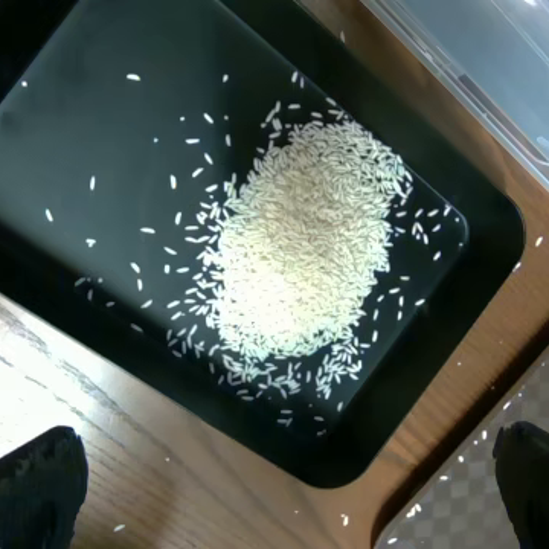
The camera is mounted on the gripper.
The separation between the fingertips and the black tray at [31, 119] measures 8.9 inches.
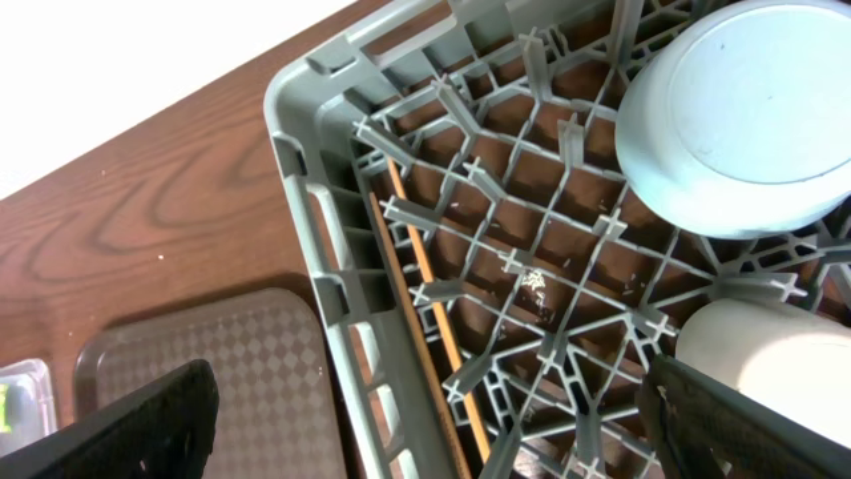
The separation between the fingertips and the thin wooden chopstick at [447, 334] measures 8.2 inches.
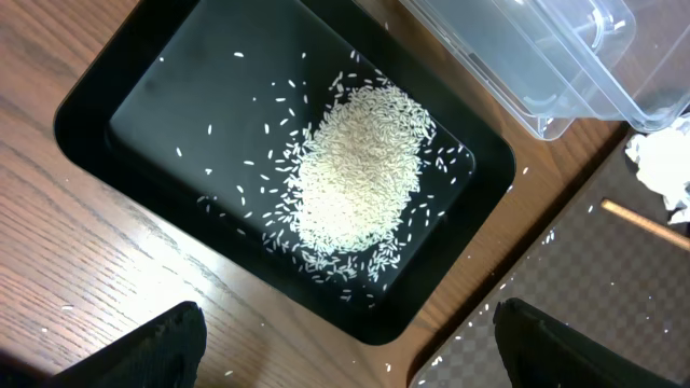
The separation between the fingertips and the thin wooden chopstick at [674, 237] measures 17.2 inches.
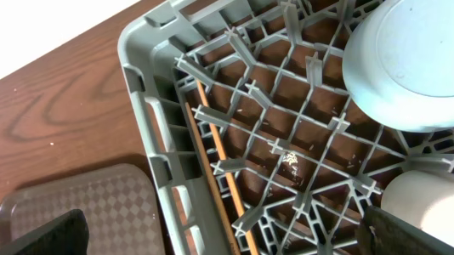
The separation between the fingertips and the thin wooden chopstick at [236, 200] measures 8.2 inches.
